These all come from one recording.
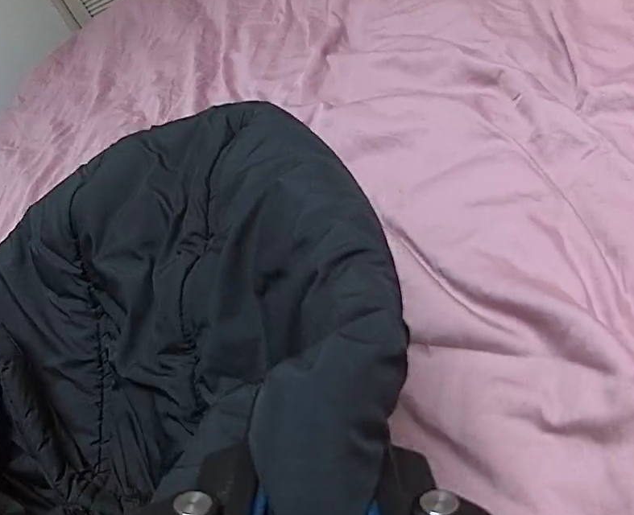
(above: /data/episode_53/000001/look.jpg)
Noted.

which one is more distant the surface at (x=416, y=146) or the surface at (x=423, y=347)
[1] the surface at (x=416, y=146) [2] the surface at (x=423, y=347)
1
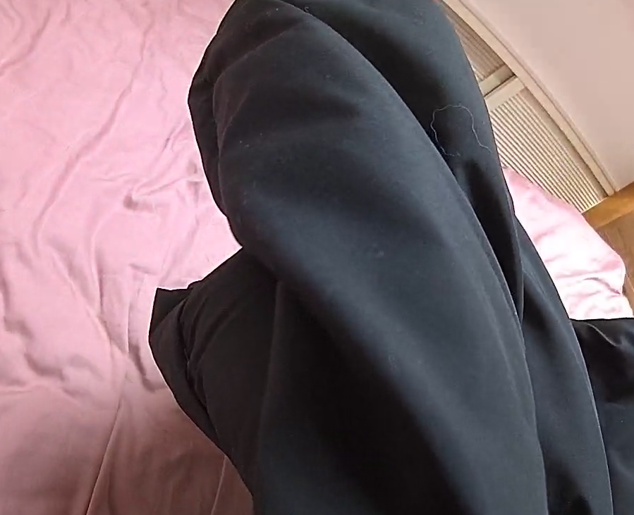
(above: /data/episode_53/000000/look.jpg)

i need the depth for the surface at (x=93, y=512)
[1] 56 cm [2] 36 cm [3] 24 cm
3
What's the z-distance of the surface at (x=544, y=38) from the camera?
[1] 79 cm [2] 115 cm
2
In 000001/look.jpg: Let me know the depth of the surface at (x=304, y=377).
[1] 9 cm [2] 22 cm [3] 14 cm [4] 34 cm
1
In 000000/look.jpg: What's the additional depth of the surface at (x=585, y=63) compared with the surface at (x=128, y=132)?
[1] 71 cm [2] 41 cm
1
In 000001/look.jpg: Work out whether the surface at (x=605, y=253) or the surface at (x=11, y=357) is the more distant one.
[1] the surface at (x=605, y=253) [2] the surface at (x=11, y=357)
1
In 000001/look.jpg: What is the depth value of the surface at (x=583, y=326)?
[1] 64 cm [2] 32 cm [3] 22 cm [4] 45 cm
3
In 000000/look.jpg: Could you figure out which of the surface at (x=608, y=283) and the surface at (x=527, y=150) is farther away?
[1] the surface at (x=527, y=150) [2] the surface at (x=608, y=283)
1
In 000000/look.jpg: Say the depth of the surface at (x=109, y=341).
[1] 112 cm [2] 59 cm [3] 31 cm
3
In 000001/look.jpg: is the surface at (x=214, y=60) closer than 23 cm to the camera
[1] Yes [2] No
2
